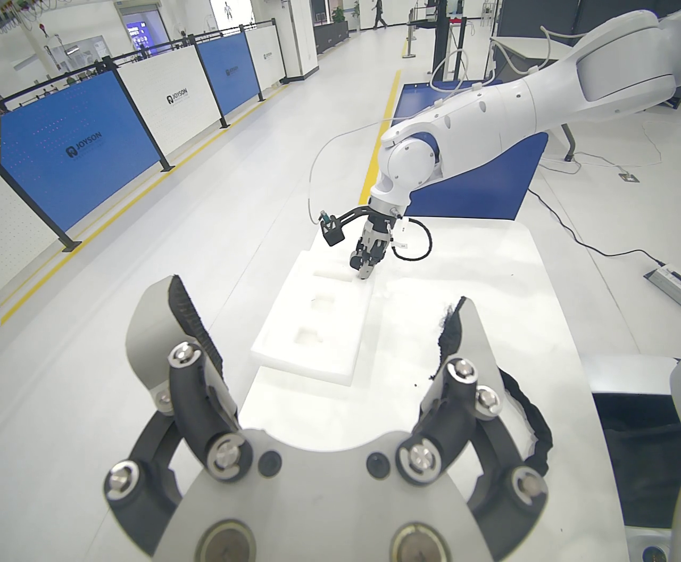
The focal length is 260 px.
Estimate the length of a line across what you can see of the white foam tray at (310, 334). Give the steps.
Physical size ≈ 20.5 cm
Opposite edges: (273, 304), (363, 325)
Apparent size = √((363 − 273)² + (325 − 304)²) = 92 px
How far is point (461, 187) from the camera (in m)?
0.74
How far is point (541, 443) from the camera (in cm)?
35.0
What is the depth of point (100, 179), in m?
2.36
